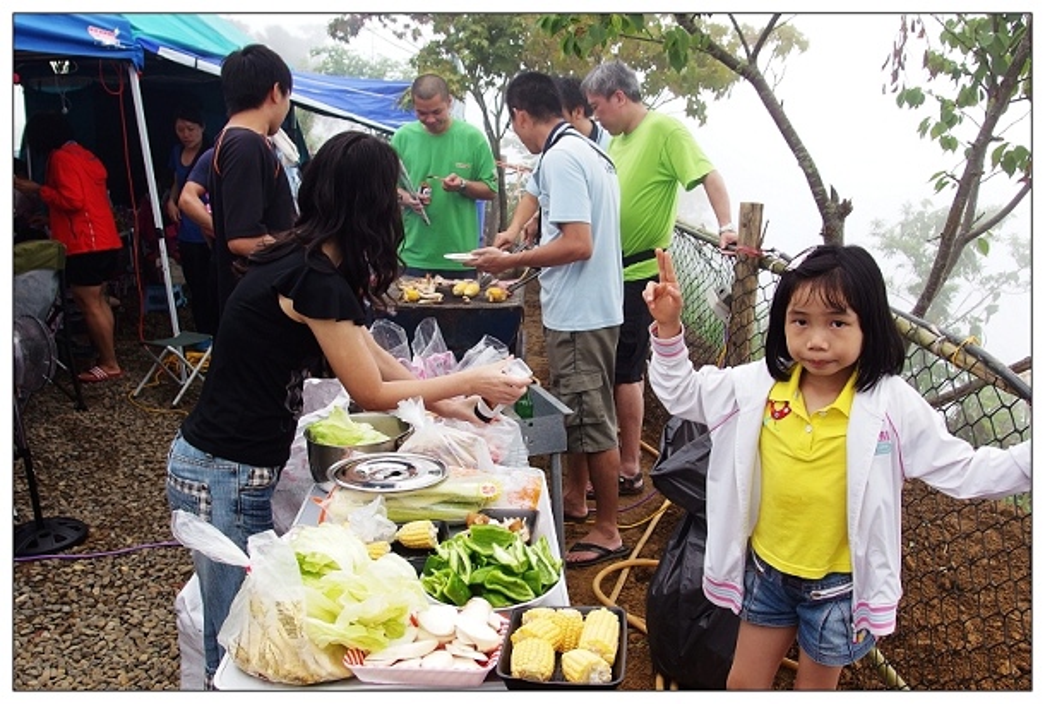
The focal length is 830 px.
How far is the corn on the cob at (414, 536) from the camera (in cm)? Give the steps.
Endpoints: (395, 534), (437, 534)
Real span ≈ 11.3 cm
Apparent span = 437 - 395 = 42 px
Distance = focal length * real span / apparent span = 830 * 11.3 / 42 = 223.3 cm
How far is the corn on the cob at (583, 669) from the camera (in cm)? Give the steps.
Endpoints: (560, 666), (611, 666)
Real span ≈ 10.2 cm
Apparent span = 611 - 560 = 51 px
Distance = focal length * real span / apparent span = 830 * 10.2 / 51 = 166.0 cm
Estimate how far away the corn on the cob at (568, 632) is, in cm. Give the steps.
Endpoints: (566, 608), (566, 651)
Real span ≈ 9.5 cm
Apparent span = 651 - 608 = 43 px
Distance = focal length * real span / apparent span = 830 * 9.5 / 43 = 183.4 cm
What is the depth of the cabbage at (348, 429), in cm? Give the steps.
Endpoints: (308, 438), (390, 438)
Real span ≈ 26.7 cm
Apparent span = 390 - 308 = 82 px
Distance = focal length * real span / apparent span = 830 * 26.7 / 82 = 270.3 cm
